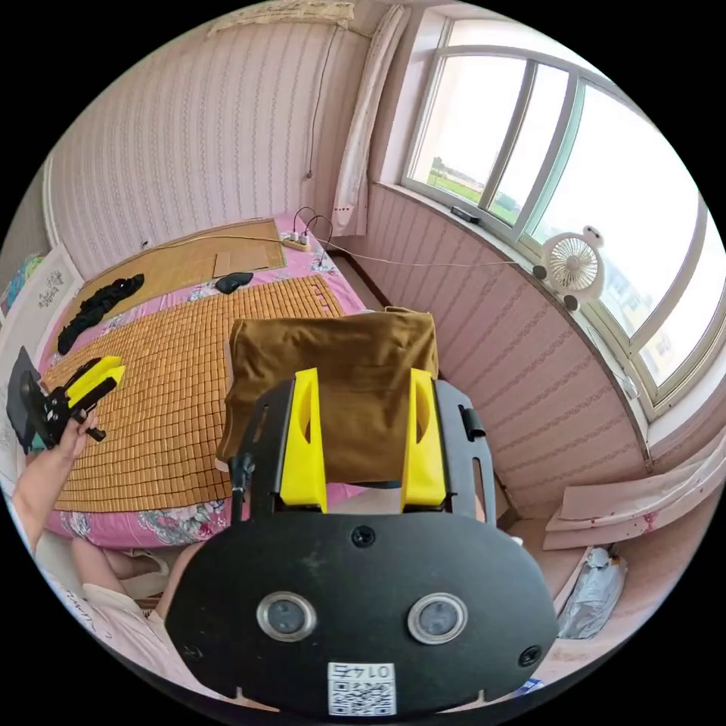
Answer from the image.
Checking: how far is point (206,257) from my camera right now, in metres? ~1.007 metres
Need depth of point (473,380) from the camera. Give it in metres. ~1.140 metres
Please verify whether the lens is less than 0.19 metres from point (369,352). No
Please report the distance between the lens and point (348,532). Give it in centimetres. ~4.4 centimetres
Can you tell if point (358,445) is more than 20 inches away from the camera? No
